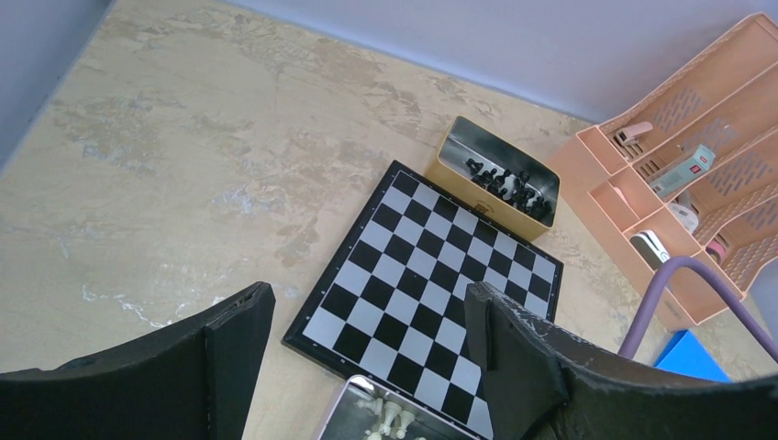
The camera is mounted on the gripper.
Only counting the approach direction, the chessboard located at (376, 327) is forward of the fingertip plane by 11.8 cm.
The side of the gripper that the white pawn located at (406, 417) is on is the right.
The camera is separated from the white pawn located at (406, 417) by 38.6 cm.
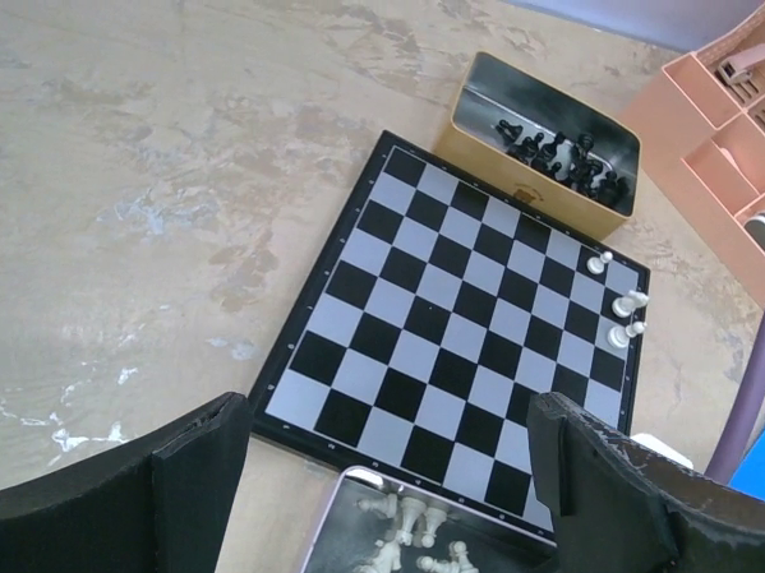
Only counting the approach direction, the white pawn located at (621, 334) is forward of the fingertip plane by 22.3 cm.
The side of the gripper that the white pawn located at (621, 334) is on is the right.
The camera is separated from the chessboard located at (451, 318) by 42.6 cm.
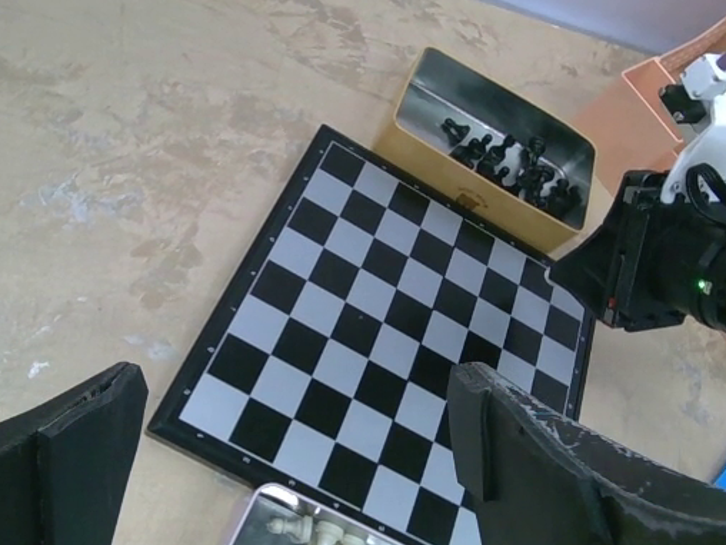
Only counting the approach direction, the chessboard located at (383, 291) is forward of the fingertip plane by 21.7 cm.
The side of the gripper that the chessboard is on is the right.
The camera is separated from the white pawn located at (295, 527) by 37.2 cm.
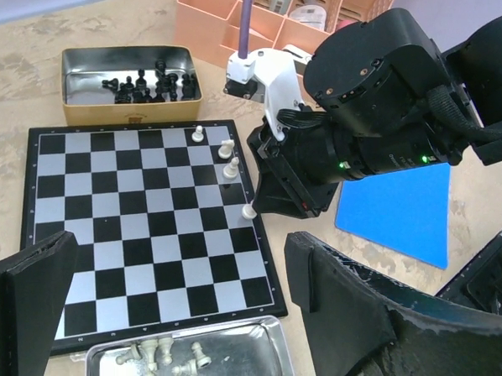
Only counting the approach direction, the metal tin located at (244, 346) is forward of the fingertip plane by 4.5 cm.
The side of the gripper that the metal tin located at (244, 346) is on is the right.
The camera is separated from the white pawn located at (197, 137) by 50.2 cm.
